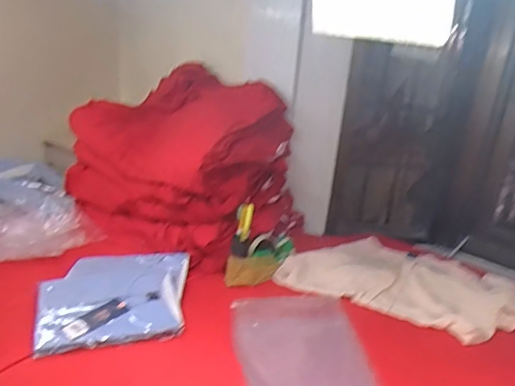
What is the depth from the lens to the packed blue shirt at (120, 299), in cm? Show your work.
Edges: (35, 310), (184, 287)
True size across the view ≈ 31.3 cm
Size in pixels = √((184 − 35)² + (310 − 287)²) = 151 px
Focal length ≈ 480 px
Depth = focal length × true size ÷ size in pixels = 480 × 31.3 ÷ 151 = 99.5 cm
